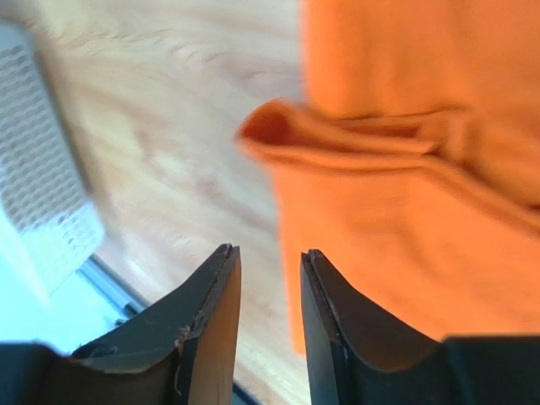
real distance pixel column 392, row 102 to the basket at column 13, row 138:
413 mm
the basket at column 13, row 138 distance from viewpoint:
480 mm
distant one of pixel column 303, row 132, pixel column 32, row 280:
Pixel column 32, row 280
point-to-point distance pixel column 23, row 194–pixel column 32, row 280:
108 mm
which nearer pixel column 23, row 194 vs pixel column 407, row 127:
Pixel column 407, row 127
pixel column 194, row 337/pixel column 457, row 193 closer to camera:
Pixel column 194, row 337
